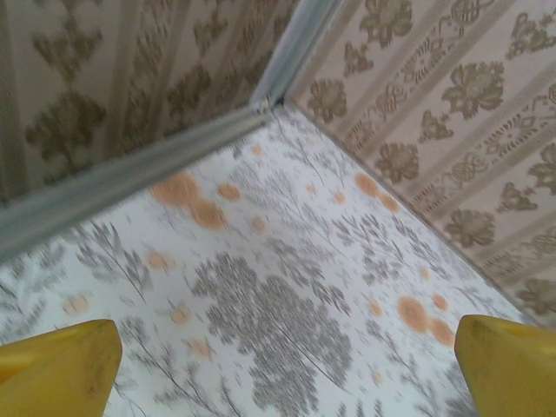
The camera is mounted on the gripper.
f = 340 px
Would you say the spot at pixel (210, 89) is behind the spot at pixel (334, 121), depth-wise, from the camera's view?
no
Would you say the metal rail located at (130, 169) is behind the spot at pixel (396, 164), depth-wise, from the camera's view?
no
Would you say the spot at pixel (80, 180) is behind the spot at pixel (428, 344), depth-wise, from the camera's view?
no
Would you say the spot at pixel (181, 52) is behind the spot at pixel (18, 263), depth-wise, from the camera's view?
yes
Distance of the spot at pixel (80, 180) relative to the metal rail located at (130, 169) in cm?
4.3 cm
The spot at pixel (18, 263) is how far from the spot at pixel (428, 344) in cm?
36.8 cm
